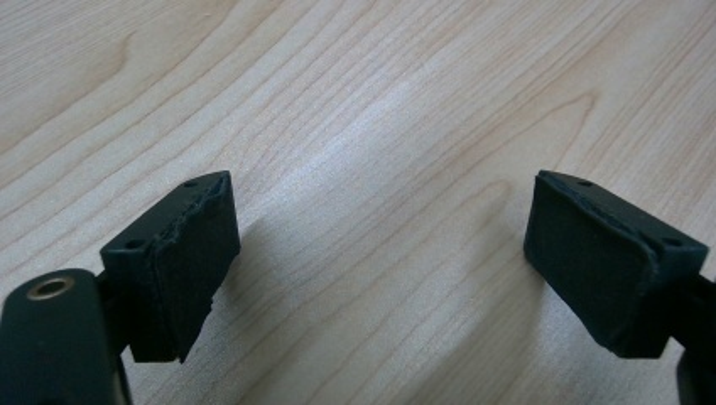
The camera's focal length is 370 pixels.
What's the distance to the spot at [485, 34] from the camera position?
Answer:
about 134mm
distance camera the spot at [417, 216]
Answer:
about 105mm
Which one is deeper in the image, the spot at [372, 250] or the spot at [433, 43]?
Answer:
the spot at [433, 43]
From the viewpoint of this shot, is the spot at [598, 232] under 40mm away? True or false?
Answer:
false
The spot at [509, 282] — depth?
Answer:
about 97mm
Need depth of the spot at [527, 247] from the camera.
Answer:
about 99mm
